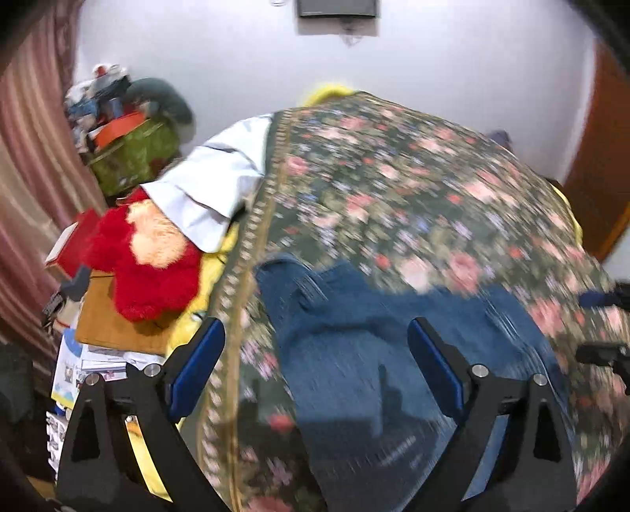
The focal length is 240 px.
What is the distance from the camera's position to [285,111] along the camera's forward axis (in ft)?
2.018

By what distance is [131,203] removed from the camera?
361 millimetres

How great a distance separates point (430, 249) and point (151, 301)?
420mm

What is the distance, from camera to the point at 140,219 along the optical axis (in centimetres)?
34.2

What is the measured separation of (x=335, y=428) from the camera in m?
0.144

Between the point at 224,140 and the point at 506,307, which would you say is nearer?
the point at 506,307

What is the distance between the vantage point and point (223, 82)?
3.453 feet

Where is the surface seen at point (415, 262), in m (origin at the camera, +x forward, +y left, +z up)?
(0.310, -0.136, -0.012)

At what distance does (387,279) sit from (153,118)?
1.466m

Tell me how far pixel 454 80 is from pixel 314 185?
134.6 cm

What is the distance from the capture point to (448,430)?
0.404ft

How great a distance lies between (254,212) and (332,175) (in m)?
0.168

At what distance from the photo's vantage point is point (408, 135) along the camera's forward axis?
533 millimetres

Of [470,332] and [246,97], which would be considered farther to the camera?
[246,97]

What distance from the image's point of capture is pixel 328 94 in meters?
1.153

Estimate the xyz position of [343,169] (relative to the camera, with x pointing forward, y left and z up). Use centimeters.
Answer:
(46.2, -5.5, 16.9)

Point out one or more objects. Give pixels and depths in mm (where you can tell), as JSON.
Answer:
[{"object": "pink curtain", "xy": [32, 165]}, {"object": "white pillow", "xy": [212, 185], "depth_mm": 435}, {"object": "red plush toy", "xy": [153, 268], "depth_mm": 322}, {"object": "brown board", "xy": [106, 319]}, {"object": "floral bedspread", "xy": [414, 189], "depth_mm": 393}]
